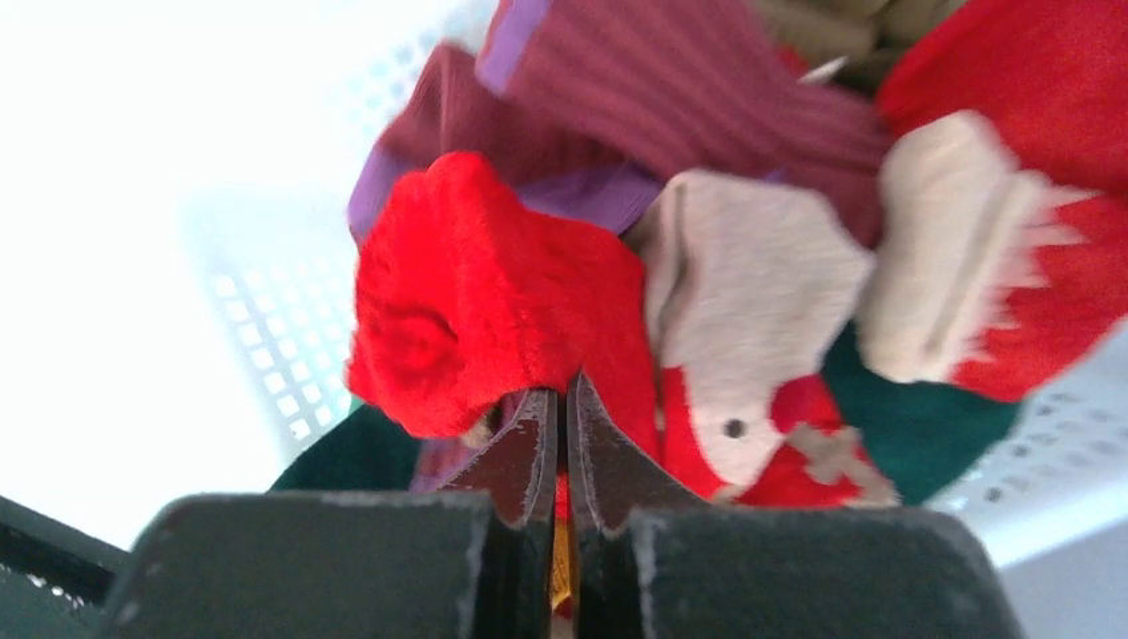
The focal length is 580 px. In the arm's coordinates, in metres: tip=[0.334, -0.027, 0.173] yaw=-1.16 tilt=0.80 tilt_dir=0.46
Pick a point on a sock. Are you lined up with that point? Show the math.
Sock: pixel (695, 100)
Spot straight below the gripper: (580, 324)
Gap right in the image ≈ 0.039 m
Gap up in the image ≈ 0.082 m
Image right, in the arm's axes = (cos(yaw), sin(yaw)) = (cos(-1.16), sin(-1.16)) = (0.399, -0.917)
Image up, in the arm's axes = (-sin(yaw), cos(yaw)) = (0.917, 0.399)
Move = gap right × image right + gap up × image up = 0.039 × (0.399, -0.917) + 0.082 × (0.917, 0.399) = (0.091, -0.003) m
Target = tip + move = (0.334, -0.027) + (0.091, -0.003) = (0.425, -0.030) m
Distance to move = √(0.091² + (-0.003)²) = 0.091 m
Lined up (within 0.02 m)? 0.091 ≥ 0.02, so no
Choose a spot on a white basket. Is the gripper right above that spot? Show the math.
White basket: pixel (193, 120)
Spot straight below the gripper: (580, 324)
Gap right in the image ≈ -0.203 m
Gap up in the image ≈ 0.107 m
Image right, in the arm's axes = (cos(yaw), sin(yaw)) = (cos(-1.16), sin(-1.16)) = (0.399, -0.917)
Image up, in the arm's axes = (-sin(yaw), cos(yaw)) = (0.917, 0.399)
Move = gap right × image right + gap up × image up = -0.203 × (0.399, -0.917) + 0.107 × (0.917, 0.399) = (0.017, 0.229) m
Target = tip + move = (0.334, -0.027) + (0.017, 0.229) = (0.351, 0.202) m
Distance to move = √(0.017² + 0.229²) = 0.230 m
Lined up (within 0.02 m)? 0.230 ≥ 0.02, so no
